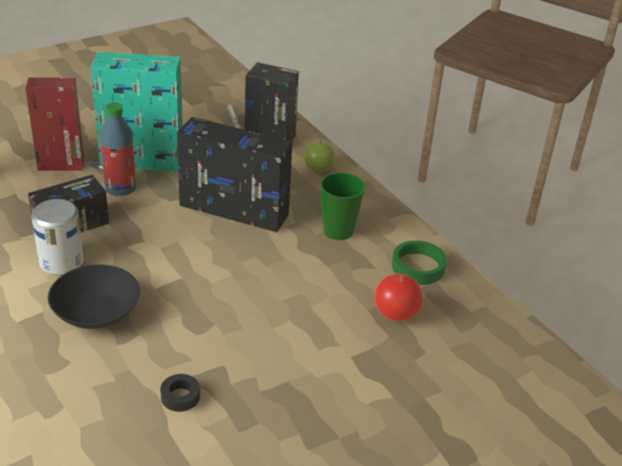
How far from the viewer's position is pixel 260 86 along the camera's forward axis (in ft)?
6.054

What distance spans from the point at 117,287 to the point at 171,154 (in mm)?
369

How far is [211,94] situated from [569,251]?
4.194ft

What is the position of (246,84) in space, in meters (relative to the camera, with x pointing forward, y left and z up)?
(1.853, 0.129, 0.295)

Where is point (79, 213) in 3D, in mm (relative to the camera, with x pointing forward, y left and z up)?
(1639, 406, 33)

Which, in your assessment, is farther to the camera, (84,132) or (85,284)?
(84,132)

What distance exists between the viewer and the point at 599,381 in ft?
4.748

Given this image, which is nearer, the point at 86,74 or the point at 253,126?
the point at 253,126

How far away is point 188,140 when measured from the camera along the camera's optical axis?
164.7 centimetres

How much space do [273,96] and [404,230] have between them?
1.257ft

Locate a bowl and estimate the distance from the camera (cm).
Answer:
[93, 296], 153.0 cm

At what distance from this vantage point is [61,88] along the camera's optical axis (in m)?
1.704

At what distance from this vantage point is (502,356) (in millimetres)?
1479

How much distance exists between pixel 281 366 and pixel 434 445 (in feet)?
0.863

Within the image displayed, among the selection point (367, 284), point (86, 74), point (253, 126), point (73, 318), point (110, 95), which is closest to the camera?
point (73, 318)

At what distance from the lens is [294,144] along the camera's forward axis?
1.934 metres

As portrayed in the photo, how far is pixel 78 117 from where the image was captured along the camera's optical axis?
177.4cm

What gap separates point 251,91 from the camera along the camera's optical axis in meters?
1.858
